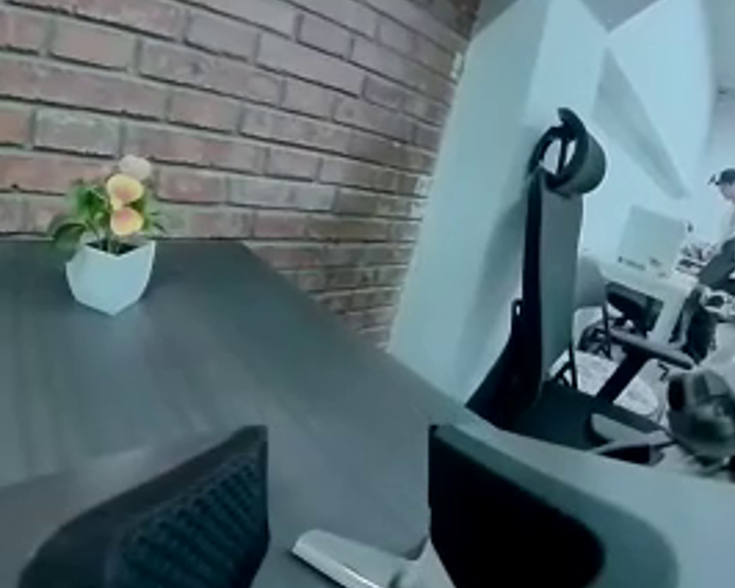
Q: What distance separates the surface at (570, 291) from the surface at (355, 545)?
Options: 242.8 centimeters | 98.7 centimeters | 154.8 centimeters | 62.9 centimeters
A: 98.7 centimeters
Q: Hey, which is nearer the camera, the surface at (587, 271) or the surface at (294, 247)?
Options: the surface at (294, 247) | the surface at (587, 271)
A: the surface at (294, 247)
Q: Identify the one closer to the camera: the surface at (432, 136) or the surface at (650, 227).
Options: the surface at (432, 136) | the surface at (650, 227)
A: the surface at (432, 136)
Q: The surface at (653, 183) or the surface at (355, 545), farther from camera?
Options: the surface at (653, 183) | the surface at (355, 545)
A: the surface at (653, 183)
Q: Estimate depth: the surface at (570, 291).
Options: 20.8 centimeters | 61.0 centimeters | 104.4 centimeters | 35.6 centimeters
A: 104.4 centimeters
